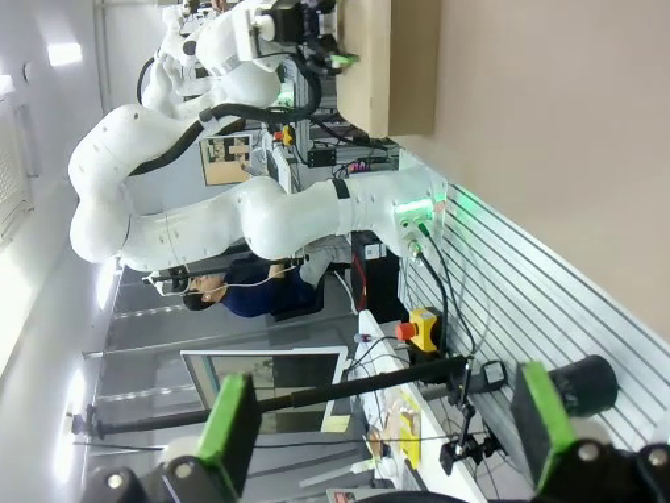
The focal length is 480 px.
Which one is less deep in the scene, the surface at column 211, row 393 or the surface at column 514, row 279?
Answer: The surface at column 514, row 279
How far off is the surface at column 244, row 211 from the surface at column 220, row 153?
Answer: Approximately 108.3 in
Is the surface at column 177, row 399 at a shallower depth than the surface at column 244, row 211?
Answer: No
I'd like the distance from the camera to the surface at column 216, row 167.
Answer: Approximately 138.2 in
